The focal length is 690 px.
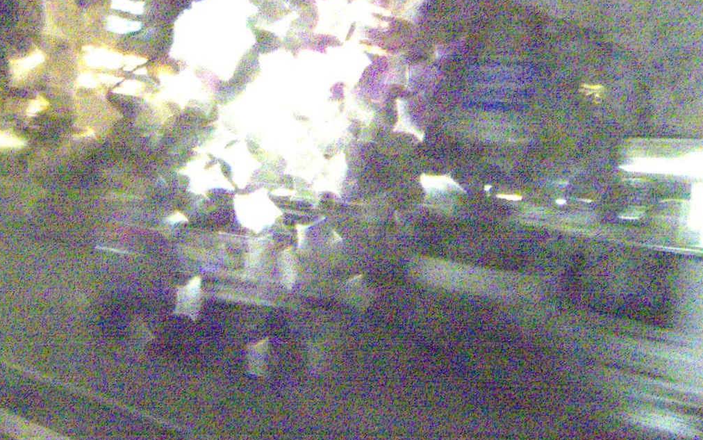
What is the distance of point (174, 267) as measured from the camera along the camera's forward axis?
17.9ft

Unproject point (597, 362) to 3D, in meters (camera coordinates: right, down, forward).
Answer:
(2.57, 1.45, 7.96)

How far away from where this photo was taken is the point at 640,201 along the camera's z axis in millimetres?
24365

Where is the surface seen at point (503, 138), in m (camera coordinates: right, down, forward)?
(1.64, -0.88, 7.95)

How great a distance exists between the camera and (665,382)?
7.48 m

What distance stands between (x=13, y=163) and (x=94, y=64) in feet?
29.9

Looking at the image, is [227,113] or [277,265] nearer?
[277,265]

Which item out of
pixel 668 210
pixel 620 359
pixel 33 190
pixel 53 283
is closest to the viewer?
pixel 53 283

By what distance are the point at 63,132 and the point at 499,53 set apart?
25032 mm

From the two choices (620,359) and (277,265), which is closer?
(277,265)

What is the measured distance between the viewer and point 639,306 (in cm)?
1355

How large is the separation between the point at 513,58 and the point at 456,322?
9.82 ft

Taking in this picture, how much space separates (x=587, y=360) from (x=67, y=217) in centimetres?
1034

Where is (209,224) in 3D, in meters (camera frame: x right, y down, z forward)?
(-1.17, 0.04, 5.56)

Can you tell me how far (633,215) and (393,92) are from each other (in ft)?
67.5

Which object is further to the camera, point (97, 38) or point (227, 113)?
point (97, 38)

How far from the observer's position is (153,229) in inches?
215

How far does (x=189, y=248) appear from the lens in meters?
5.47

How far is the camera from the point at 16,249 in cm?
942

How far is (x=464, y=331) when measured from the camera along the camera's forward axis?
8.27 m

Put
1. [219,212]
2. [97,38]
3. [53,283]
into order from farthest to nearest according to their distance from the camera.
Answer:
[97,38] → [53,283] → [219,212]

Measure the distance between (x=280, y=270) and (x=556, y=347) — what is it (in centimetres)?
401

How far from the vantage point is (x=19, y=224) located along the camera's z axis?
11385 millimetres
